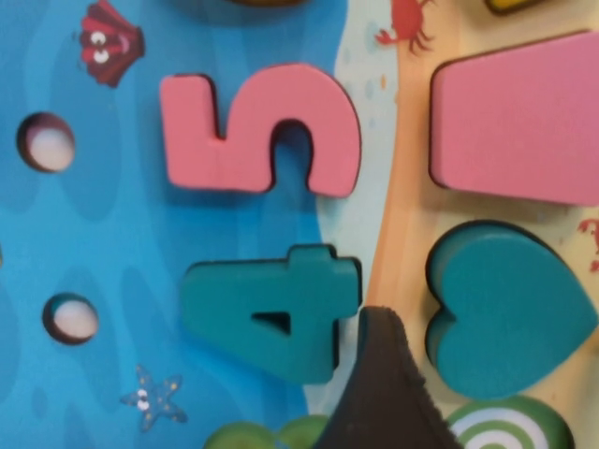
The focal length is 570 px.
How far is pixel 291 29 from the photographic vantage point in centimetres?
11.6

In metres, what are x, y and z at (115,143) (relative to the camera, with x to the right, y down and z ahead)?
(-0.040, -0.019, 0.122)

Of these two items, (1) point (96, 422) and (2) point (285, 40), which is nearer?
(2) point (285, 40)

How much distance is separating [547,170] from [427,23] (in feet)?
0.124

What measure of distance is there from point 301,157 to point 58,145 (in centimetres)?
5.3

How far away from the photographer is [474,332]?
0.123 meters

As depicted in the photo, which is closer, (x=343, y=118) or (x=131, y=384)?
(x=343, y=118)

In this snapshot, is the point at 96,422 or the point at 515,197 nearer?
the point at 515,197

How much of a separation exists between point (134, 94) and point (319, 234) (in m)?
0.049

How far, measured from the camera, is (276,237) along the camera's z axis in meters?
0.126

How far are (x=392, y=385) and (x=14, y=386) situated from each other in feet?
0.323

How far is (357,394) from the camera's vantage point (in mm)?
81

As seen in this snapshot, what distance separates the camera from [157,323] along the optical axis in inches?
5.18

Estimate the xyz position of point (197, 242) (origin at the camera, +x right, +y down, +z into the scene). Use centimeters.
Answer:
(-2.3, 0.3, 12.7)

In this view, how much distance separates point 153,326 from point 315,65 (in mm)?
69

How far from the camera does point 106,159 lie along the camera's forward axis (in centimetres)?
12.3

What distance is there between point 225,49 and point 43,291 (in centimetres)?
6.8

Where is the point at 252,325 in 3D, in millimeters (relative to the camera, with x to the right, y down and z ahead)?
(-11, 21, 123)

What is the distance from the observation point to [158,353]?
13.3cm

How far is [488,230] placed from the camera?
0.121 m

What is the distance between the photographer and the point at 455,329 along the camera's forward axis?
123mm
